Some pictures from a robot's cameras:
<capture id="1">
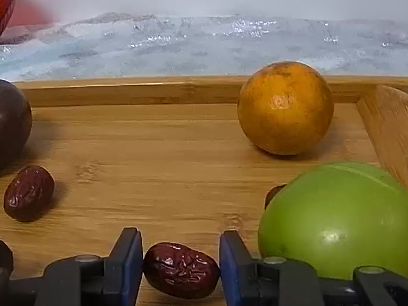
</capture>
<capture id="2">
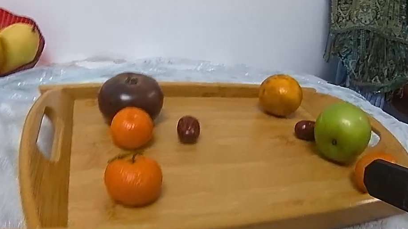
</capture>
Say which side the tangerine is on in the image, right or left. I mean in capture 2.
left

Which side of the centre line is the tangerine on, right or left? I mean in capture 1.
right

